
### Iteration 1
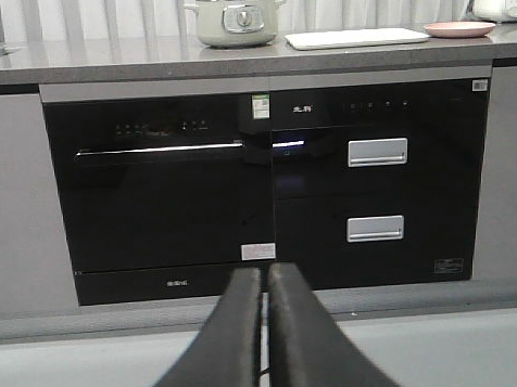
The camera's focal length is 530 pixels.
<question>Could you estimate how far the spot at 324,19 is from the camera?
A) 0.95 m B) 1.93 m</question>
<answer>B)</answer>
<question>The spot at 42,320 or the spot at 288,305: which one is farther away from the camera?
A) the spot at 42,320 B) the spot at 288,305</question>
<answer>A)</answer>
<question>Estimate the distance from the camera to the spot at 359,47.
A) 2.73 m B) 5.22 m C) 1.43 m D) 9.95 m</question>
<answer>C)</answer>
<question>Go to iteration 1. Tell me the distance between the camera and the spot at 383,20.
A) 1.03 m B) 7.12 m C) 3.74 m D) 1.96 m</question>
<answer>D)</answer>
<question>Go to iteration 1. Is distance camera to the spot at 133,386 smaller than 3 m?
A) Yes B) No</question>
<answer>A)</answer>

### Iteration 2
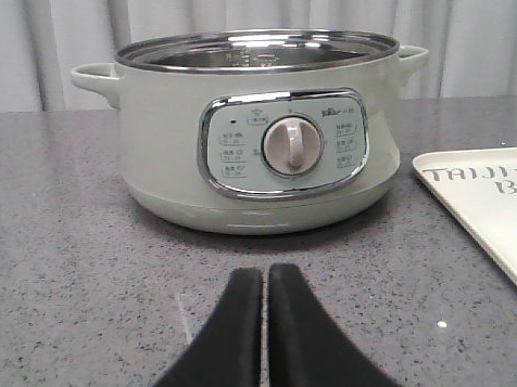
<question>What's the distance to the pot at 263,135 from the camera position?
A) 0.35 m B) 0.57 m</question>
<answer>A)</answer>

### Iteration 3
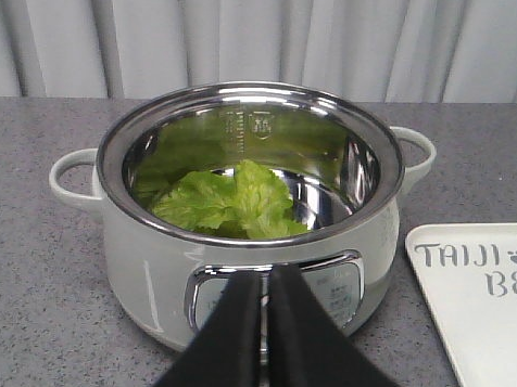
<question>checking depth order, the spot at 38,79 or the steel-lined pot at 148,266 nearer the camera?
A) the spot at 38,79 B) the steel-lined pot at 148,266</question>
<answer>B)</answer>
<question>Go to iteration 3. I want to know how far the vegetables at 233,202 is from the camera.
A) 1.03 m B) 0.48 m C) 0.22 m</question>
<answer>B)</answer>
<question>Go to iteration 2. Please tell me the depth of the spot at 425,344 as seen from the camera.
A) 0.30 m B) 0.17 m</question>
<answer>A)</answer>
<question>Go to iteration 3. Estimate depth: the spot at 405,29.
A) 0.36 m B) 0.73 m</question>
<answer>B)</answer>
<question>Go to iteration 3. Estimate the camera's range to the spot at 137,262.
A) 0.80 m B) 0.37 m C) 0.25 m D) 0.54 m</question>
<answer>B)</answer>
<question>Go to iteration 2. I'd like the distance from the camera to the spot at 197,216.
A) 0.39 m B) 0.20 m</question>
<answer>A)</answer>
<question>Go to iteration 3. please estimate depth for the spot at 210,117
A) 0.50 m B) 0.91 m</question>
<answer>A)</answer>
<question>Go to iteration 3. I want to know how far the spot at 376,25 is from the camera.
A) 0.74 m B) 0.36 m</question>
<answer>A)</answer>
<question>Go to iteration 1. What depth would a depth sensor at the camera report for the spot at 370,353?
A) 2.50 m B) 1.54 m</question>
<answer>B)</answer>
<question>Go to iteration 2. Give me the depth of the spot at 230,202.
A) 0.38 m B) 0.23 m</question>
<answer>A)</answer>
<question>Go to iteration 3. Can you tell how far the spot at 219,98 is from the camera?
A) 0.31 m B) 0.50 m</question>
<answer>B)</answer>
